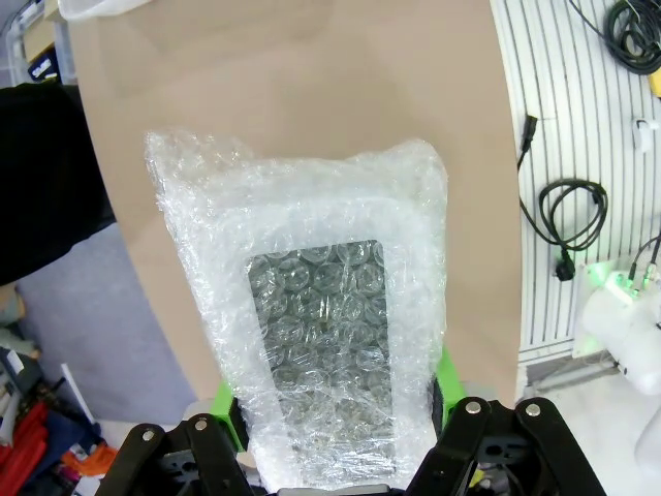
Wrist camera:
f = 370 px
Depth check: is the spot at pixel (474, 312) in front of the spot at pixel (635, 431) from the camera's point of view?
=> Yes.
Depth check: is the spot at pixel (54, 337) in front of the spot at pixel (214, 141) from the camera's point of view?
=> No.
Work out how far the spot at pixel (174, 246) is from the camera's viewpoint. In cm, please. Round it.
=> 54cm.
